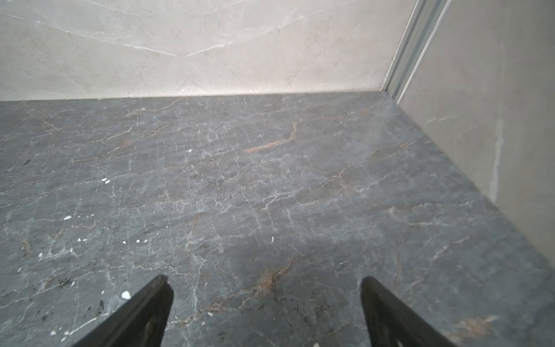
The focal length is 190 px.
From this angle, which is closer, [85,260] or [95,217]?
[85,260]

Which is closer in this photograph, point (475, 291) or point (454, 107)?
point (475, 291)

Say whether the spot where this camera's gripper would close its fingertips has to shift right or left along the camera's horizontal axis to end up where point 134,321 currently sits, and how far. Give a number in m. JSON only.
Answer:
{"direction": "left", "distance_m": 0.042}

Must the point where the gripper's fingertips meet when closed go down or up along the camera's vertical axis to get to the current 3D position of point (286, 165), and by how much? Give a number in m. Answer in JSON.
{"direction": "up", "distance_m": 0.061}

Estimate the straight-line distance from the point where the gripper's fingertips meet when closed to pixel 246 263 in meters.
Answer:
0.095

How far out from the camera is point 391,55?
0.396m

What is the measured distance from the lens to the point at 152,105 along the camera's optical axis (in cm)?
37.1

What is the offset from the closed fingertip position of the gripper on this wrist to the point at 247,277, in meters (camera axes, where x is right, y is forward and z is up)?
(-0.016, 0.081, -0.038)

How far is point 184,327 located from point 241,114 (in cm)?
29.1

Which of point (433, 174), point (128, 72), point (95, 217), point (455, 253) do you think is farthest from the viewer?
point (128, 72)

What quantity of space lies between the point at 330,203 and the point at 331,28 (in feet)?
1.050

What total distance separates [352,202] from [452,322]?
0.117 m

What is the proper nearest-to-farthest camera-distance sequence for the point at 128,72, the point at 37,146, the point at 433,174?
the point at 433,174
the point at 37,146
the point at 128,72

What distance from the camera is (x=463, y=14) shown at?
29.8 centimetres

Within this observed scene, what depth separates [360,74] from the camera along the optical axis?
16.50 inches

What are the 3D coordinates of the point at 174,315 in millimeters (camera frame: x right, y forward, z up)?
(-73, 157, -108)

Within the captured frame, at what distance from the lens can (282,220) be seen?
8.38 inches

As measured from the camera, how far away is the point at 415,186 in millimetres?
242

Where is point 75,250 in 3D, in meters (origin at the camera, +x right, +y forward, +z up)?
(-0.188, 0.192, -0.072)

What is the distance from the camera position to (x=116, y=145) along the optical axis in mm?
297

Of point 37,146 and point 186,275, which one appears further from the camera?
point 37,146

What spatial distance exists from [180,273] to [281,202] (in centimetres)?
12.1

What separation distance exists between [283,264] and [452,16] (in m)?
0.447

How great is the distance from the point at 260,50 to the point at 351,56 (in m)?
0.187

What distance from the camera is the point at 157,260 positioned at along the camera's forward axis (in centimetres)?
18.5

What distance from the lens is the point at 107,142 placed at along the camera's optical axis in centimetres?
30.1

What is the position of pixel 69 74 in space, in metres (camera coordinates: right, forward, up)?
(-0.396, 0.393, 0.188)
